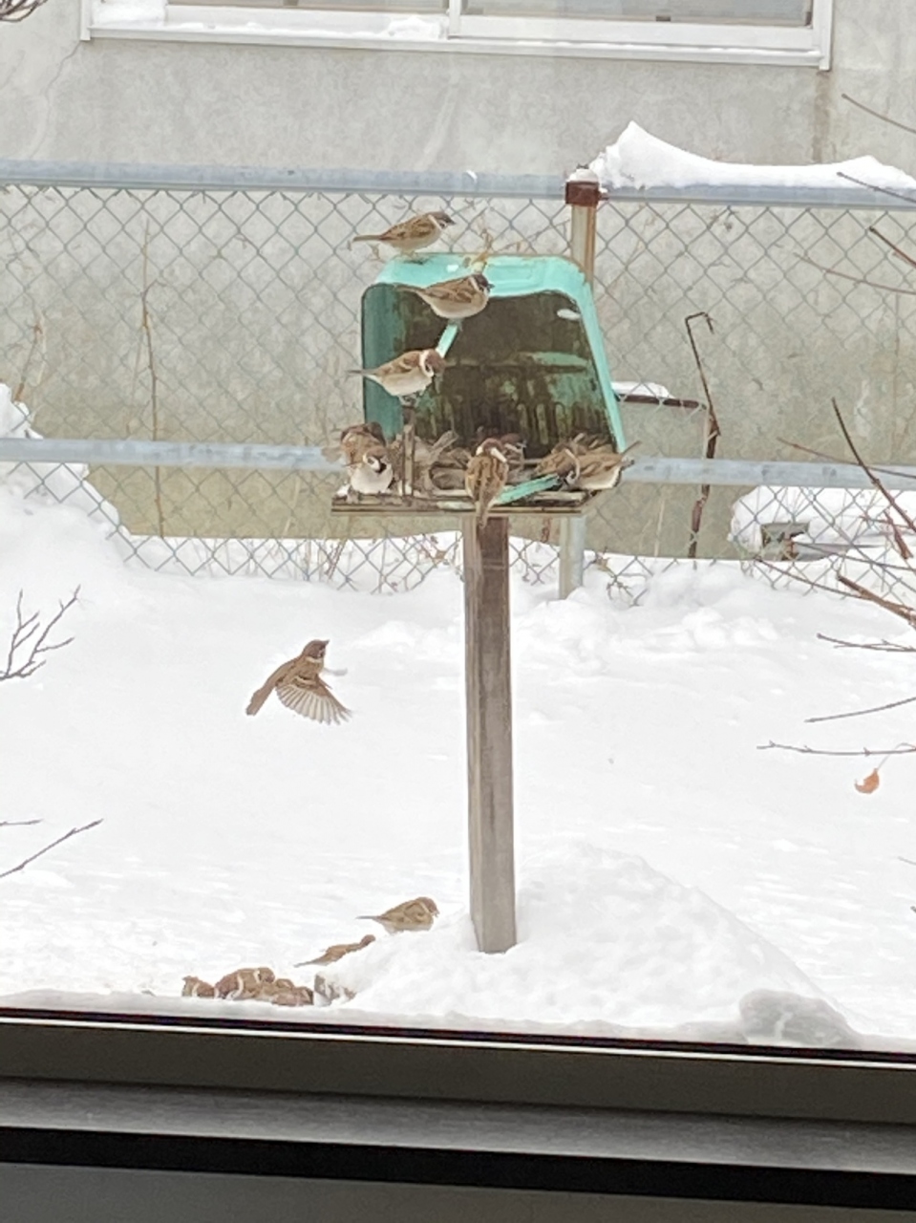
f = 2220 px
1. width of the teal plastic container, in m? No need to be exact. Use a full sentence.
The teal plastic container has a width of 0.3m.
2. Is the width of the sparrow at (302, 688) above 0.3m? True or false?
False
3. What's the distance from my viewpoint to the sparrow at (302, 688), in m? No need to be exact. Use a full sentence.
The distance from the camera to the sparrow at (302, 688) is 3.2m.
